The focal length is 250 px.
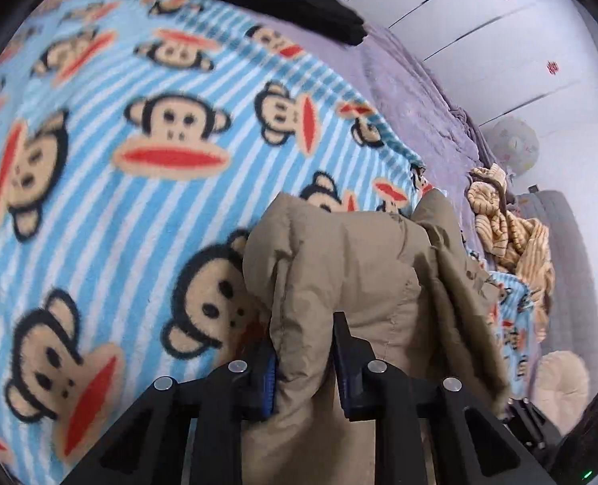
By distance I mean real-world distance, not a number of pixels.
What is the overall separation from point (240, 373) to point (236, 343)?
0.177 feet

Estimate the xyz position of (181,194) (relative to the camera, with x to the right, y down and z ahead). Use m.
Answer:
(-0.067, -0.028, 0.127)

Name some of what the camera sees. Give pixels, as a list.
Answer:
- grey headboard (566, 231)

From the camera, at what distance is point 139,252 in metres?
0.106

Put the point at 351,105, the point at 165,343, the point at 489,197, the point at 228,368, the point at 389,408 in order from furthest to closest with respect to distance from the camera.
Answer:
1. the point at 489,197
2. the point at 351,105
3. the point at 165,343
4. the point at 228,368
5. the point at 389,408

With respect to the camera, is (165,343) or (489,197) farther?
(489,197)

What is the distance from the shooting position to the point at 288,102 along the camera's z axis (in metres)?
0.210

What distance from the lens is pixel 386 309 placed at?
0.144m

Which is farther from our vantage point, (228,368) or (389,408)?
(228,368)

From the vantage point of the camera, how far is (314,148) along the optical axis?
21.2 centimetres

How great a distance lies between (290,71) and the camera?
0.695 feet

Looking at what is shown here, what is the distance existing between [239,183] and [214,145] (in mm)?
33

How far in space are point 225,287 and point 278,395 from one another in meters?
0.067

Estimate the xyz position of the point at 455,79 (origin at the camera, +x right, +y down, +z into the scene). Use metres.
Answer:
(1.208, -1.319, 1.334)

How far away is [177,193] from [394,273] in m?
0.141

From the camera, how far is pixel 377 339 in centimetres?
14.2

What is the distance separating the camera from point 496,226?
0.494 metres

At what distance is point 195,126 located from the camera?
0.143 meters
